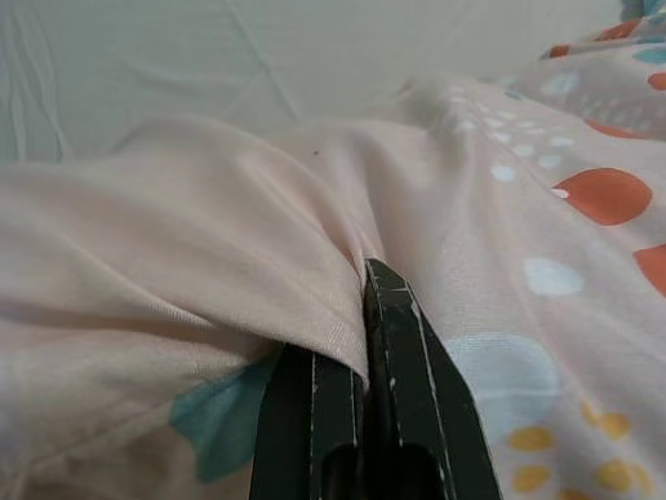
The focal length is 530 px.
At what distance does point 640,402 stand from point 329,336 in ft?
0.179

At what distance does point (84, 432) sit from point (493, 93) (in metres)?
0.159

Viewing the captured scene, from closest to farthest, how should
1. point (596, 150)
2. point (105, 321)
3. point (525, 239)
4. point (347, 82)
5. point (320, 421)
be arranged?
point (320, 421)
point (105, 321)
point (525, 239)
point (596, 150)
point (347, 82)

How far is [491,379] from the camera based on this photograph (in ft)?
0.310

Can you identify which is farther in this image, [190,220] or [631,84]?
[631,84]

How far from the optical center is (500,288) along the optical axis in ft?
0.345

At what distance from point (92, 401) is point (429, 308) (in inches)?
2.45

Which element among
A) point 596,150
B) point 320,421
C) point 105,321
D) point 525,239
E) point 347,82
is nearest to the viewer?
point 320,421

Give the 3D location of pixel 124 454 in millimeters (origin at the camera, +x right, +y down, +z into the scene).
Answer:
(-37, 36, 93)

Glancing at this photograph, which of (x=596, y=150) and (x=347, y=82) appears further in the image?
(x=347, y=82)

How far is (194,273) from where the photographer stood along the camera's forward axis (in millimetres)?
92

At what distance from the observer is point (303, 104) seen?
546 mm

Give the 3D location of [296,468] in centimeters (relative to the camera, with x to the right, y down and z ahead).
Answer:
(-0.5, 2.7, 6.7)

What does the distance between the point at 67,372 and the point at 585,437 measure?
0.279ft

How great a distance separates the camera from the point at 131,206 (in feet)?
0.343

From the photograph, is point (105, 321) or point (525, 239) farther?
point (525, 239)

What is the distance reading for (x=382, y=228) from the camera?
12.5 centimetres

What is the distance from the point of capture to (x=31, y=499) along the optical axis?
9.4cm

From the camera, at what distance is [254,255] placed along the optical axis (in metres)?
0.093

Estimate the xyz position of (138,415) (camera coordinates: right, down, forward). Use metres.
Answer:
(-0.033, 0.028, 0.090)

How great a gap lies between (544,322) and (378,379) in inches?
1.71

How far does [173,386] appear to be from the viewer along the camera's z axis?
3.53 inches
